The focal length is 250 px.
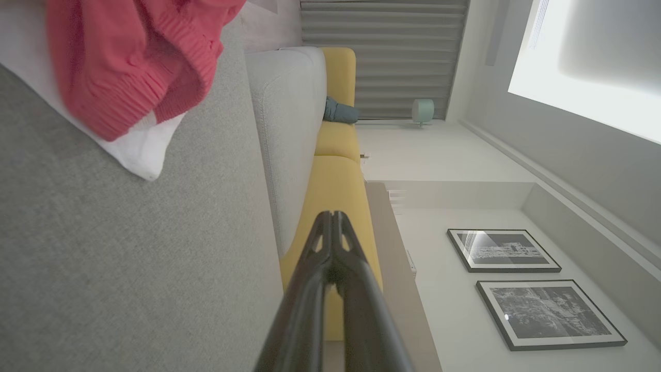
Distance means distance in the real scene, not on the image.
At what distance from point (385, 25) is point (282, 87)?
316.5cm

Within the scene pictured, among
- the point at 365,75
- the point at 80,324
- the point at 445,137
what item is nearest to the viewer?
the point at 80,324

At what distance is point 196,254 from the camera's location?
0.22 m

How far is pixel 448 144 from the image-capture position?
285.0cm

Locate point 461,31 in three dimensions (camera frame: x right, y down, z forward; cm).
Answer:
(166.8, -211.4, 312.8)

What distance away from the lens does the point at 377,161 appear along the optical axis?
242.4cm

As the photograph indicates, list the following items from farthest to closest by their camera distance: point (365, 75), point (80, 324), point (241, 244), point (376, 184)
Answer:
point (365, 75) → point (376, 184) → point (241, 244) → point (80, 324)

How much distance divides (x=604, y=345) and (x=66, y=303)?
77.82 inches

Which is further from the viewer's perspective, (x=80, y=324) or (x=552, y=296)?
(x=552, y=296)

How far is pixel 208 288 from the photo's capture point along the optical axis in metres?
0.24

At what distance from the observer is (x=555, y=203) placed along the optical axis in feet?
6.15

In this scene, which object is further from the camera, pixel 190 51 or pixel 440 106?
pixel 440 106

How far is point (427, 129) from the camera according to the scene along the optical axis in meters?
3.35

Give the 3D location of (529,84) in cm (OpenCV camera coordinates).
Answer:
(203.0, -114.9, 249.6)

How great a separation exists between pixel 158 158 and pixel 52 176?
5.7 cm

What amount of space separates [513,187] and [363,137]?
160.9cm

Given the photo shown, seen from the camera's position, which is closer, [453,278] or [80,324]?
[80,324]

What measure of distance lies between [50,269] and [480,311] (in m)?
1.69

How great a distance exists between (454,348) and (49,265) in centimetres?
149.3

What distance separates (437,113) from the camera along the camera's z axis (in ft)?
12.15

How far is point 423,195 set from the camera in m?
2.14

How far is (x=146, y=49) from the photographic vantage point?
5.09 inches

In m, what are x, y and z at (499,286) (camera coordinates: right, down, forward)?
(1.026, 0.540, 1.500)
